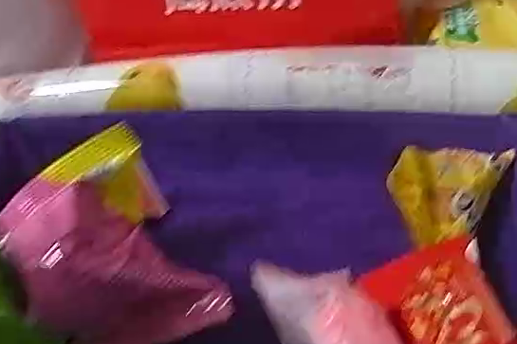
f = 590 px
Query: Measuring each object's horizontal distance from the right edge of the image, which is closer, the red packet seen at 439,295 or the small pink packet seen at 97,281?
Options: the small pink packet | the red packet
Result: the red packet
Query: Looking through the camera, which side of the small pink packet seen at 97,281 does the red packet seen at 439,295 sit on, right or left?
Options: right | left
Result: right
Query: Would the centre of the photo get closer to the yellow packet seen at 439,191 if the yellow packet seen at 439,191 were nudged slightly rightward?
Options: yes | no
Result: no
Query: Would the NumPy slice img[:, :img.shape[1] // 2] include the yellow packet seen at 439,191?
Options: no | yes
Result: no
